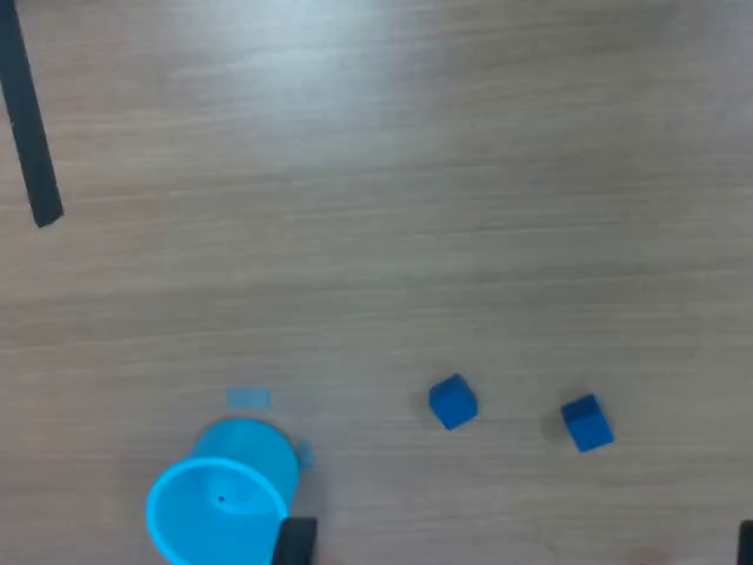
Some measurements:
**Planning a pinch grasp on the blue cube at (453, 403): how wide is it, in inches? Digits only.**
1.2

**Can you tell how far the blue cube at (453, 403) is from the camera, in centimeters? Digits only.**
49.8

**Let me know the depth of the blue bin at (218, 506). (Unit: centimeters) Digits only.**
56.2

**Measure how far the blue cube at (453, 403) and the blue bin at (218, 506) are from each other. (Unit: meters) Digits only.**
0.208

